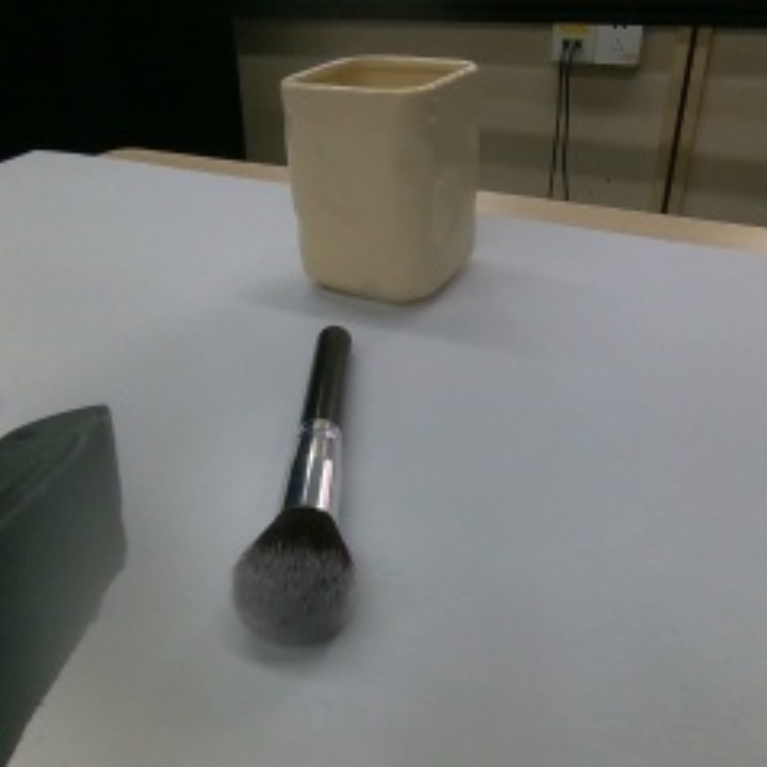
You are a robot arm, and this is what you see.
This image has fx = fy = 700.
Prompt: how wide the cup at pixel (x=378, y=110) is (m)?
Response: 0.096 meters

